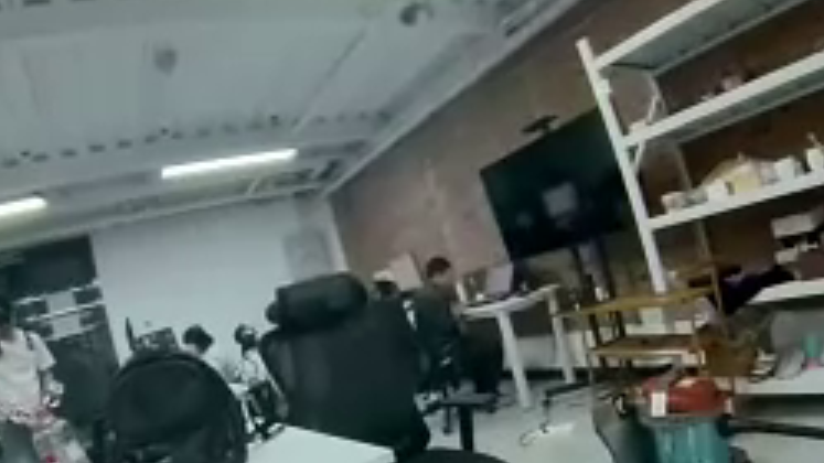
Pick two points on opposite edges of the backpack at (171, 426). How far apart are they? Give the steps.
Physical size ≈ 29.3 cm
Edges: (104, 426), (243, 426)
Size in pixels = 243 - 104 = 139 px
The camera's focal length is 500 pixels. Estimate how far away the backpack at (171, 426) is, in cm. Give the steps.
Distance from the camera = focal length × physical size / size in pixels = 500 × 29.3 / 139 = 105.4 cm
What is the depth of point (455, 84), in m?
3.97
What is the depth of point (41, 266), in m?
4.69
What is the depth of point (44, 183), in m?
3.71
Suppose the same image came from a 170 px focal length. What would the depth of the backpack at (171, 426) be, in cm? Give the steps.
Distance from the camera = focal length × physical size / size in pixels = 170 × 29.3 / 139 = 35.8 cm
